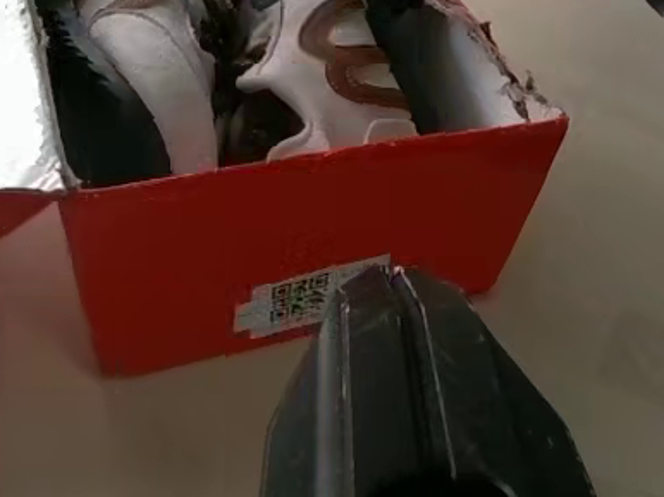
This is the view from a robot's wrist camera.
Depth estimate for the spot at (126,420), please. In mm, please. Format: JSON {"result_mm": 183}
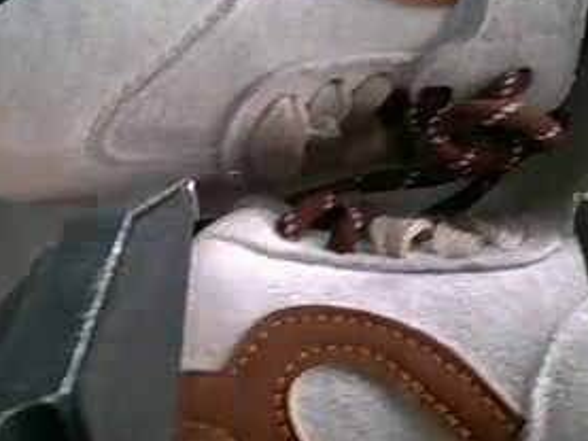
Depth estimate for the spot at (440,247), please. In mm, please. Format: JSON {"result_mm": 145}
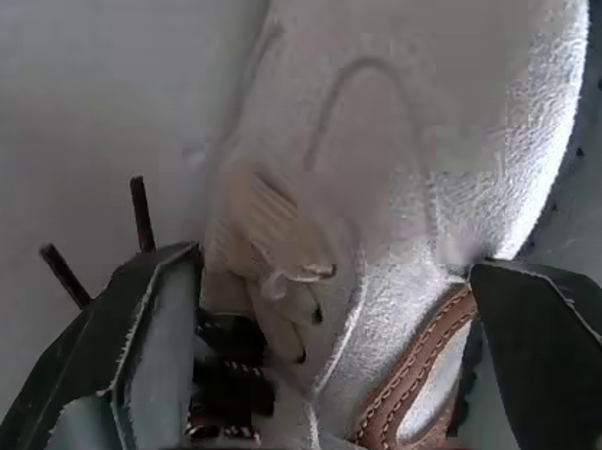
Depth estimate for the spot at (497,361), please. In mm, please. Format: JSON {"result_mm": 91}
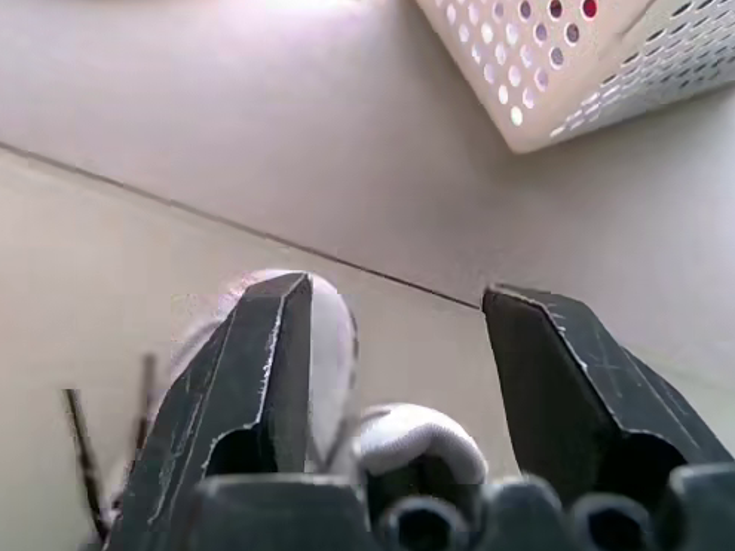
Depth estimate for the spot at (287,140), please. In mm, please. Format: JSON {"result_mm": 295}
